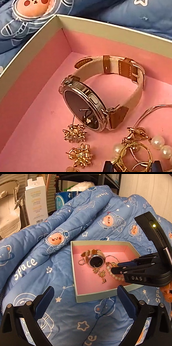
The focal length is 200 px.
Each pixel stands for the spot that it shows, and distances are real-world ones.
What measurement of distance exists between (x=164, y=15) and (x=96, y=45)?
7.1cm

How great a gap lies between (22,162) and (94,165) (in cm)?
6.3

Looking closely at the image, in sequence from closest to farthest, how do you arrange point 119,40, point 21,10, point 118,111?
point 118,111 → point 119,40 → point 21,10

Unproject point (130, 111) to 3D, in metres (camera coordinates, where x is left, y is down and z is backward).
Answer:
(-0.031, 0.018, -0.141)

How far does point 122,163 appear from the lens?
13.1 cm

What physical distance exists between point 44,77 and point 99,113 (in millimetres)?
82

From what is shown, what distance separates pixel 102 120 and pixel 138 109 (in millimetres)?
38

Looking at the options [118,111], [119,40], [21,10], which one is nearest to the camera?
[118,111]

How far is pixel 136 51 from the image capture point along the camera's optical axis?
14.9cm

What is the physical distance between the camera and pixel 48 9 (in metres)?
0.196

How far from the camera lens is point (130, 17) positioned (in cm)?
19.6

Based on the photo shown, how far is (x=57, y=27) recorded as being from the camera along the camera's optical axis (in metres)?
0.178

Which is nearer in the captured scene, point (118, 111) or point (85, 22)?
point (118, 111)

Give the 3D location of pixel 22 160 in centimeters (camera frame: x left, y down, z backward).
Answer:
(5.5, 6.0, -15.7)

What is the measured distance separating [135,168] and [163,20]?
13.7 centimetres

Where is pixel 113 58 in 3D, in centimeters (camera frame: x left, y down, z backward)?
(-2.2, -2.3, -16.7)

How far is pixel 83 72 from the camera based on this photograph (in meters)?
0.166

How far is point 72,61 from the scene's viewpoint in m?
0.199

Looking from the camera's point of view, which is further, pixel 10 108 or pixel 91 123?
pixel 10 108

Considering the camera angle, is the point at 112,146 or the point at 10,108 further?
the point at 10,108

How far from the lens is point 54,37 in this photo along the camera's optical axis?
181 mm

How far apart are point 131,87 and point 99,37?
1.93 inches

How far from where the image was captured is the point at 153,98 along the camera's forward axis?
15.4cm
